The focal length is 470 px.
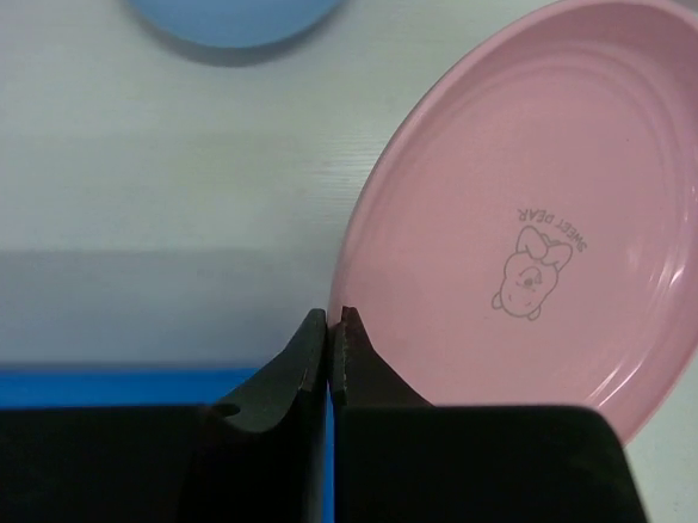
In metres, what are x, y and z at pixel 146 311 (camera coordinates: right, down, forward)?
(-0.154, 0.038, 0.358)

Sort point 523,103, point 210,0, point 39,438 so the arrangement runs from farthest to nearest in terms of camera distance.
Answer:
1. point 210,0
2. point 523,103
3. point 39,438

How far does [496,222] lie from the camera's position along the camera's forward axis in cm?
16.2

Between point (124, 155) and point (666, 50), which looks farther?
point (124, 155)

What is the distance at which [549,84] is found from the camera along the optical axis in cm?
15.1

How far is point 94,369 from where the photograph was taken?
36.0cm

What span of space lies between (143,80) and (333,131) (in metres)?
0.149

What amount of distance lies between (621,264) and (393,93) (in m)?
0.222

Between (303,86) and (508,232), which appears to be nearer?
(508,232)

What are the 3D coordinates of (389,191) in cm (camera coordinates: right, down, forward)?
(1.2, -2.1, 14.1)

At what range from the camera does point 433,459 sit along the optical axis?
0.031 meters

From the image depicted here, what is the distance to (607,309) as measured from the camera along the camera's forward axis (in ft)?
0.641

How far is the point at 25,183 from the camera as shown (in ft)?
1.168

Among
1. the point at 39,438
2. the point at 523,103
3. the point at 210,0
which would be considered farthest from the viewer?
the point at 210,0

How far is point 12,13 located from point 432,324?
0.400 metres

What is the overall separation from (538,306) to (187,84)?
302 millimetres

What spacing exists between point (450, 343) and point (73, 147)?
1.078 ft

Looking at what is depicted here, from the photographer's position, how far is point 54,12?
353 mm

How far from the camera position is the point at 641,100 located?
6.53 inches

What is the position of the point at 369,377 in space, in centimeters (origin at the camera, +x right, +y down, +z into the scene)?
(0.4, 2.2, 8.8)

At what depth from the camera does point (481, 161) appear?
5.99 inches

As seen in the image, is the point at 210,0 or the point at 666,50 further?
the point at 210,0

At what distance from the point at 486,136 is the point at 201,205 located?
0.849 feet
